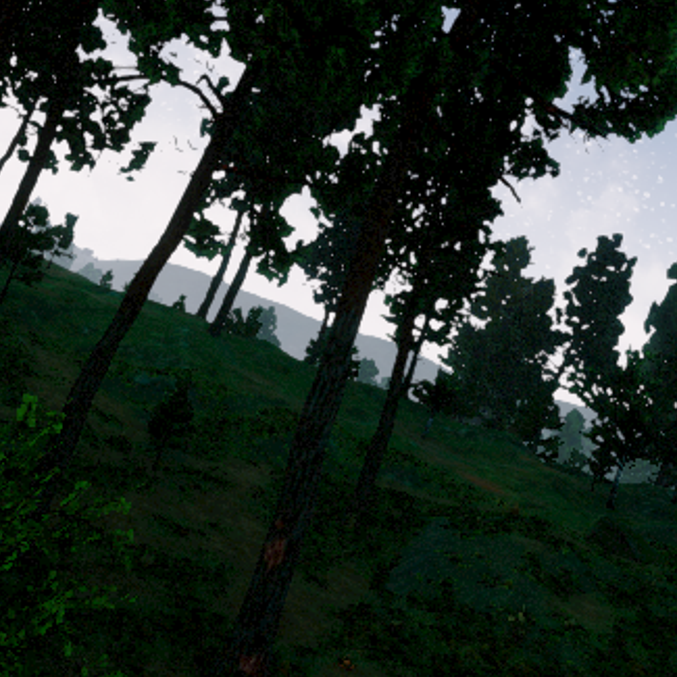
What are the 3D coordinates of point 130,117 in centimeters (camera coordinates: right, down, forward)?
(-705, -742, 2151)

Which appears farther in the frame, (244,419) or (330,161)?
(244,419)

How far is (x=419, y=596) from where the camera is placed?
20.3m

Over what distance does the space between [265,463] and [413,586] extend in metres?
12.9

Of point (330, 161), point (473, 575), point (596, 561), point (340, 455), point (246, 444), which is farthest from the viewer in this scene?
point (340, 455)

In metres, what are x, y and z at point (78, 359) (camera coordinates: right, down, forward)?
(-14.41, 1.13, 35.71)

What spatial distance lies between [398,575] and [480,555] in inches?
110

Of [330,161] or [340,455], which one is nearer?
[330,161]

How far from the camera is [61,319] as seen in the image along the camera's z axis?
40.9 meters

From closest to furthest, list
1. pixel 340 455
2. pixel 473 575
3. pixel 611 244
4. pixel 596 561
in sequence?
pixel 473 575, pixel 596 561, pixel 340 455, pixel 611 244

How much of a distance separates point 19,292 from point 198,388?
14242 mm

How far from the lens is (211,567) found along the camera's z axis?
19.0m

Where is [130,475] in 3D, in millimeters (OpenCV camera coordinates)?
(-7530, 4898, 23628)

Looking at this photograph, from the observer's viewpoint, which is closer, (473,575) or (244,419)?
(473,575)

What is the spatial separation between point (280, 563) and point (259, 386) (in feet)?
96.9

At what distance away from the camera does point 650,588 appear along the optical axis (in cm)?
2340

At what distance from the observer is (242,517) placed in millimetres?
24208

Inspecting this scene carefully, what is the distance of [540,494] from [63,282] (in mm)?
37847

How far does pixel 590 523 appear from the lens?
3862cm

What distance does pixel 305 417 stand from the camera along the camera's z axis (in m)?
13.6

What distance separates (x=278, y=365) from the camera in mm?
52452

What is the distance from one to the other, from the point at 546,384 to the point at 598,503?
2587 centimetres

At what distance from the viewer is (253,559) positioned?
68.4 feet
